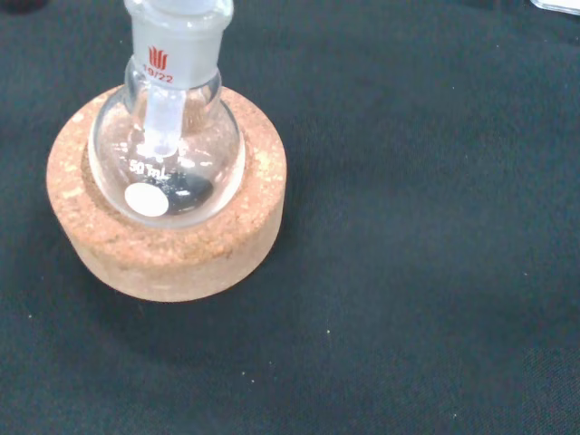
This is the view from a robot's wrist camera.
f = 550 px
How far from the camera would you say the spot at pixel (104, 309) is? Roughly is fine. Approximately 24 centimetres
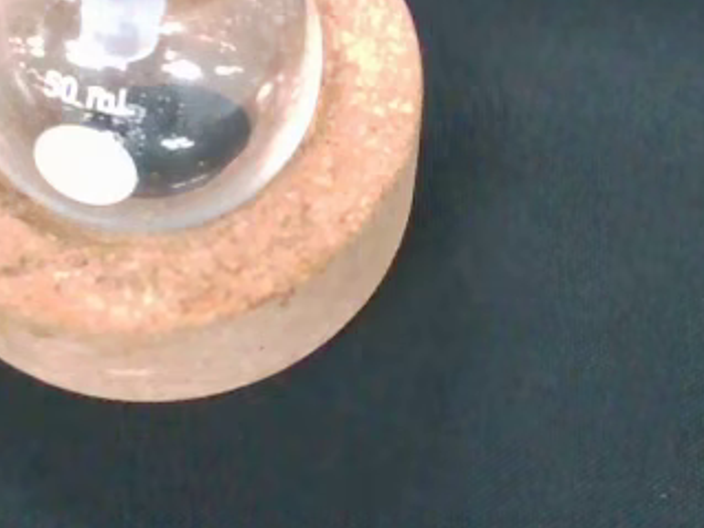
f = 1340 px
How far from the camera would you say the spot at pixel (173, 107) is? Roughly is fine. Approximately 23 centimetres
